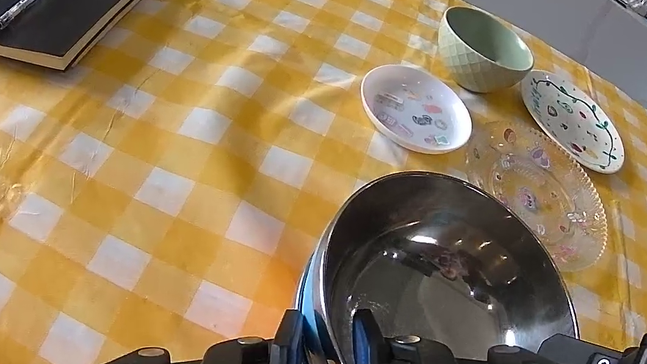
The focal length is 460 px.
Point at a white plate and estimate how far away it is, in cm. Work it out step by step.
Location: (407, 104)
Edges: (364, 76), (465, 142)
Size in pixels = √((465 - 364)² + (142 - 76)²) = 121 px
Actual size ≈ 10.1 cm
Distance from the camera = focal length · actual size / size in pixels = 460 · 10.1 / 121 = 38.4 cm
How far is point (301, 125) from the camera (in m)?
0.34
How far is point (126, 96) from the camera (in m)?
0.31
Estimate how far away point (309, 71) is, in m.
0.38
